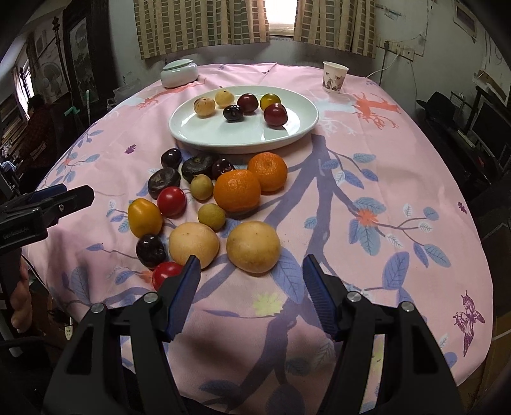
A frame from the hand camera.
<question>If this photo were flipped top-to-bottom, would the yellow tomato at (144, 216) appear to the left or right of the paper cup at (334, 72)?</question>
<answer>Left.</answer>
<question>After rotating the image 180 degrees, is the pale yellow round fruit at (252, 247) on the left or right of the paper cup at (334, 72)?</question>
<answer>Right.</answer>
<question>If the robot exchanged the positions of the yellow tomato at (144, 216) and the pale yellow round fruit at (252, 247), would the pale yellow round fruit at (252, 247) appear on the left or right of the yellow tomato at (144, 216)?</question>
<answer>Left.</answer>
